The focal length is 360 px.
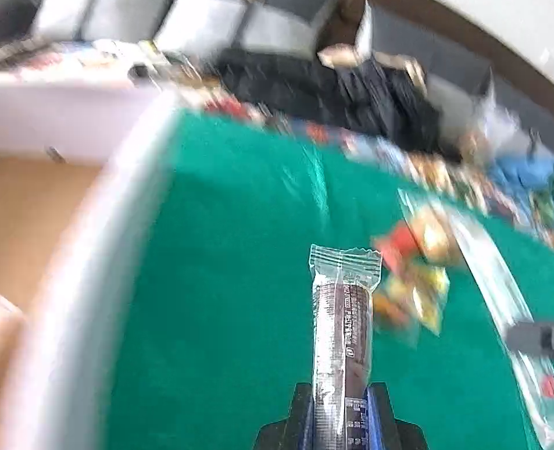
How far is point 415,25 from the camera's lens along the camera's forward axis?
1193 mm

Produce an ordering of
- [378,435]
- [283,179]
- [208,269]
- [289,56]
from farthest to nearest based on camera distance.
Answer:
[289,56] → [283,179] → [208,269] → [378,435]

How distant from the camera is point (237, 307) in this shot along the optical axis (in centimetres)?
29.3

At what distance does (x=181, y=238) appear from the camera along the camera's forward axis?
0.339 metres

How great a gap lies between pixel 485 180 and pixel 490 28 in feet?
2.575

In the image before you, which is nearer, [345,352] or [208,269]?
[345,352]

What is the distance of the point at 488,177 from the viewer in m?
1.255

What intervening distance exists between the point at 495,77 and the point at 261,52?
3.344 ft

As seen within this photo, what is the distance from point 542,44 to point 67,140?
6.297 ft

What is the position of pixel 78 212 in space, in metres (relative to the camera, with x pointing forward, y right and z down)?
(0.324, -0.200, -0.022)

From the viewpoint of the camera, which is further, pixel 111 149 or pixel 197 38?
pixel 197 38

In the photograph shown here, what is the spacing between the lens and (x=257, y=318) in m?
0.289

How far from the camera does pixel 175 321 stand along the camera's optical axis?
26.3 cm

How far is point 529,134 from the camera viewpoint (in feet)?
4.222

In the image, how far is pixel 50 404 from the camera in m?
0.179

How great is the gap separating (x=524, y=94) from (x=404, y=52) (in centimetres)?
66.8

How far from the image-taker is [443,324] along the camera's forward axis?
35.2 cm

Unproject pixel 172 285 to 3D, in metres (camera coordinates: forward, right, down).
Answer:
(0.291, -0.089, 0.048)

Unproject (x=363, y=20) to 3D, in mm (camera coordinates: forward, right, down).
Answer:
(1220, 288, -821)

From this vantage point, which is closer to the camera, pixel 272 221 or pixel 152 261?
pixel 152 261

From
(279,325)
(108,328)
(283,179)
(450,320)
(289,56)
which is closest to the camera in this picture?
(108,328)

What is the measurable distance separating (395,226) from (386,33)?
1.052m

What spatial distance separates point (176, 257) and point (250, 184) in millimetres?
165
